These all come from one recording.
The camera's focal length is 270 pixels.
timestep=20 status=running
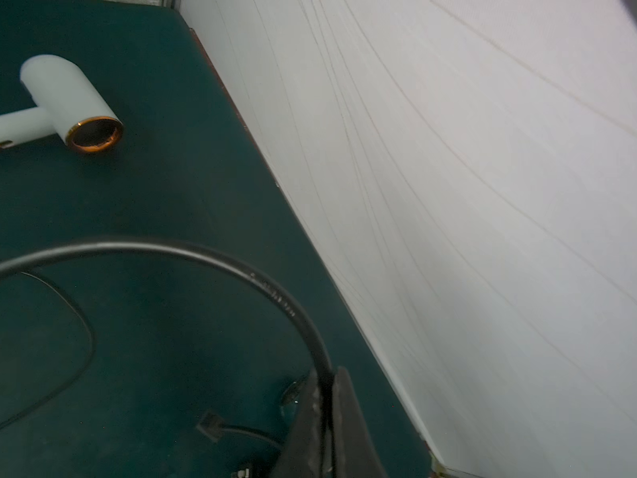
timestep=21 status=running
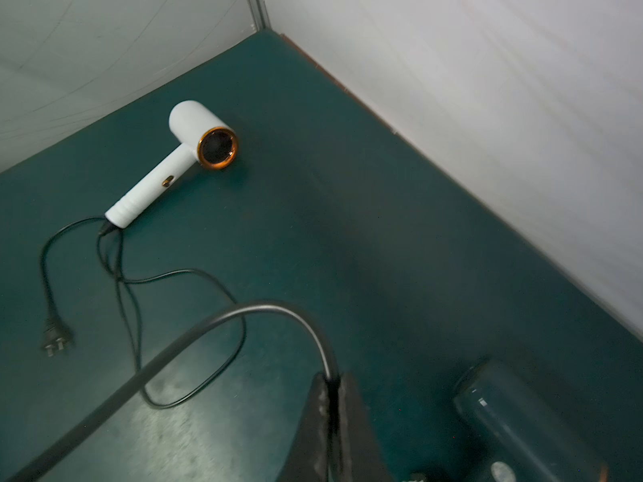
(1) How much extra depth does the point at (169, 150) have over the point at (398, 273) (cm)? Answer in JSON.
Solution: {"estimate_cm": 14.9}
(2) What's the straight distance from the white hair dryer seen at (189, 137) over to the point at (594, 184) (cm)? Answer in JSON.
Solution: {"estimate_cm": 57.0}
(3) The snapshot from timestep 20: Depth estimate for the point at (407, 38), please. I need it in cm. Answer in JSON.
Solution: {"estimate_cm": 36.9}
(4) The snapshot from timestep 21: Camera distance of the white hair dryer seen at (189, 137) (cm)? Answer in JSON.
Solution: {"estimate_cm": 46.1}
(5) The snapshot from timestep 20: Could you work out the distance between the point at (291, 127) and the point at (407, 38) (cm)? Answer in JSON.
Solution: {"estimate_cm": 27.5}
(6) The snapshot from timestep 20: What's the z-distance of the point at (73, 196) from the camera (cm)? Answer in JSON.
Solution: {"estimate_cm": 40.4}
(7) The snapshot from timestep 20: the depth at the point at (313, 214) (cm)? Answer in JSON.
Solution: {"estimate_cm": 61.6}
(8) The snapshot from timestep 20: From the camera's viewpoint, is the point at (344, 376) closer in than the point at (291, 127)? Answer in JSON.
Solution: {"estimate": true}
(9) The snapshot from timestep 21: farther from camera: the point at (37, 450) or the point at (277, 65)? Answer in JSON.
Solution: {"estimate": "point at (277, 65)"}
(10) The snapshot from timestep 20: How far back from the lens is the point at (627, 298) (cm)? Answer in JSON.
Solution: {"estimate_cm": 30.9}
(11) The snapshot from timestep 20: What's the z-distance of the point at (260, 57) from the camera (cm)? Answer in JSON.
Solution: {"estimate_cm": 56.1}
